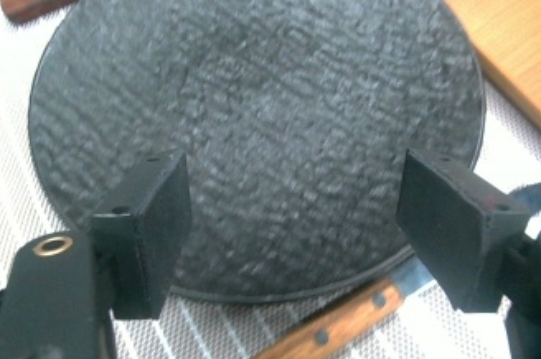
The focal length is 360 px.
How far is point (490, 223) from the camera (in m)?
0.08
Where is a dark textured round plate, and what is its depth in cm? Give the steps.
Location: (297, 88)
Edge pixels: (32, 150), (477, 150)
Span in the image = 477 − 32 = 445 px
Actual span ≈ 25.0 cm
Depth = focal length × actual span / span in the image = 360 × 25.0 / 445 = 20.2 cm
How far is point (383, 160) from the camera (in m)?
0.20
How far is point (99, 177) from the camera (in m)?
0.19
